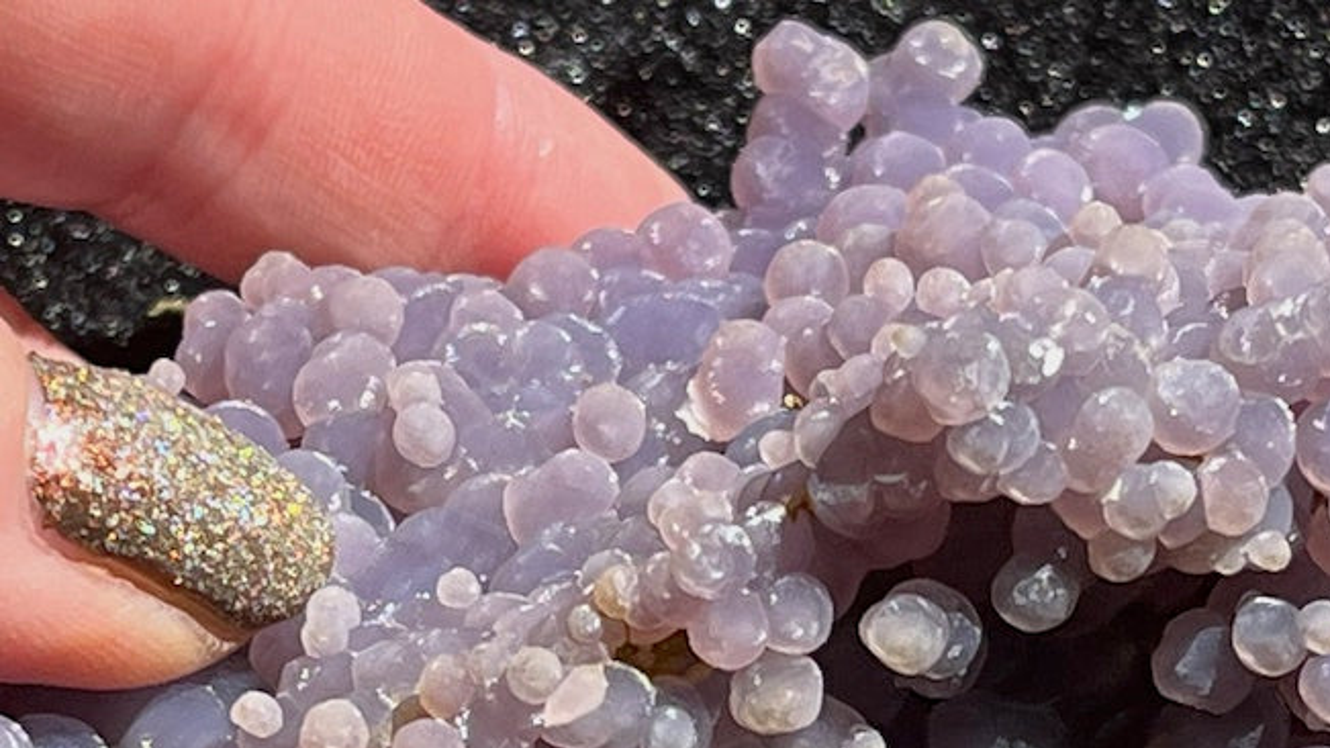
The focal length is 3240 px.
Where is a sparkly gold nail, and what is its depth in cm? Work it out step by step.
Pixel: (172, 493)
Opposite edges: (33, 399), (315, 587)
Span in the image = √((315 - 33)² + (587 - 399)²) = 339 px
Physical span ≈ 1.5 cm
Depth = focal length · physical span / span in the image = 3240 · 1.5 / 339 = 14.3 cm
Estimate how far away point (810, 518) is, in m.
0.14
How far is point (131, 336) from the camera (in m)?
0.19
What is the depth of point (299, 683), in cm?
14.3
